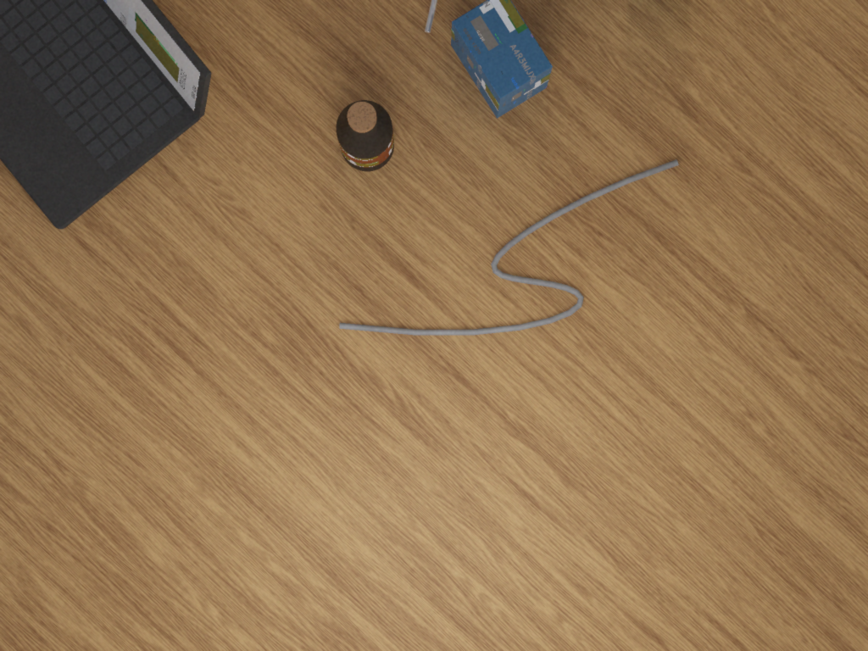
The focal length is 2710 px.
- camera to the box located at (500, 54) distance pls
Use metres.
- Approximately 2.86 m.
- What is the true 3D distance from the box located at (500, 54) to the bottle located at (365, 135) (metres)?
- Approximately 0.17 m.
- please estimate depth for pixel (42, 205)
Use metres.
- Approximately 2.99 m.
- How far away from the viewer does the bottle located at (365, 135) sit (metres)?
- Approximately 2.81 m.
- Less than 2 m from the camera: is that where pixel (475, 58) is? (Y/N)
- N.
